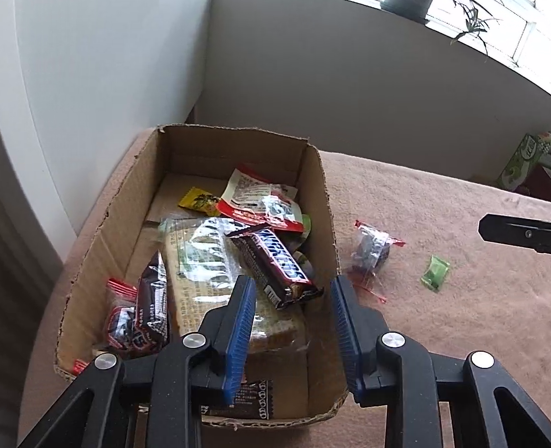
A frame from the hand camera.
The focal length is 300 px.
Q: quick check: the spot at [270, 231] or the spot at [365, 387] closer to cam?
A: The spot at [365, 387]
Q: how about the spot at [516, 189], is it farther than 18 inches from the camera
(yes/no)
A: Yes
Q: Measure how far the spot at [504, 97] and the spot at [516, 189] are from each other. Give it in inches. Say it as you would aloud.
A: Fourteen inches
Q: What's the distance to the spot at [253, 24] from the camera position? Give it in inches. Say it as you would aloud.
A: Twenty-five inches
